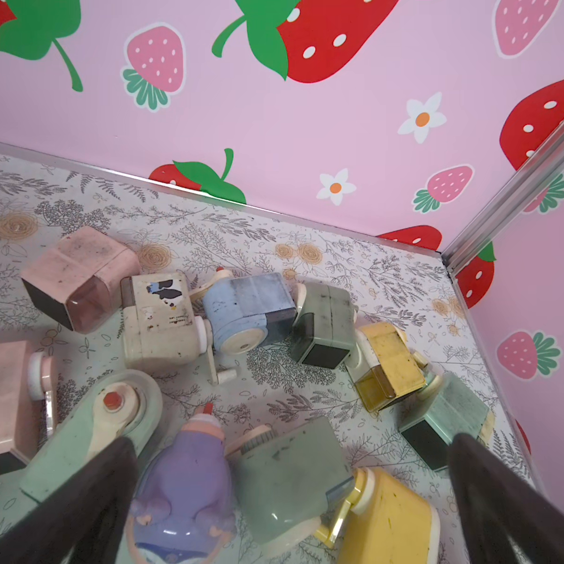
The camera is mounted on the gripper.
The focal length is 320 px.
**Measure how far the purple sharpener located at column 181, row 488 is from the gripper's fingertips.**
That's about 5.7 in.

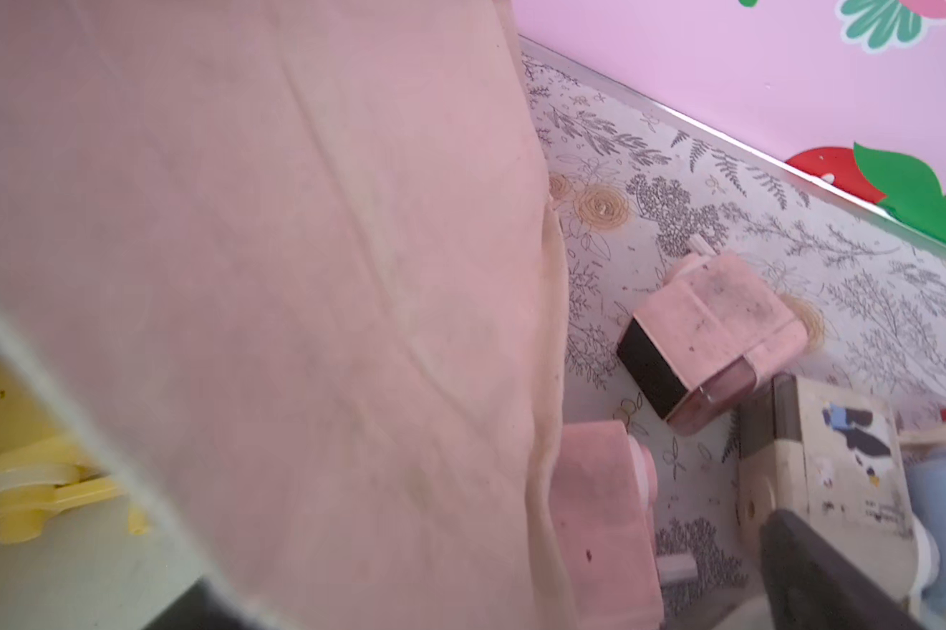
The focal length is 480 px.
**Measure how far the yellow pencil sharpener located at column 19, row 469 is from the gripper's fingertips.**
That's about 9.9 in.

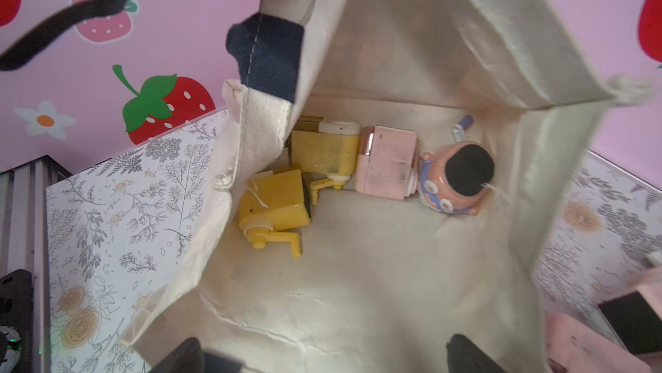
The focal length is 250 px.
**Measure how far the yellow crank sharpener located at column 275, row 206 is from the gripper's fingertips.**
That's about 8.1 in.

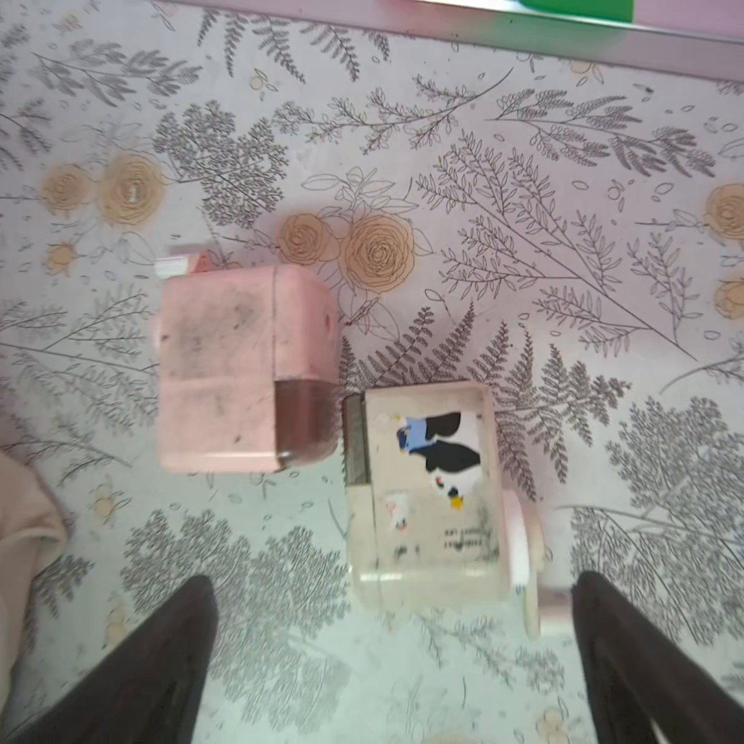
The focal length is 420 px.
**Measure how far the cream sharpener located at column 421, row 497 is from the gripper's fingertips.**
That's about 2.6 in.

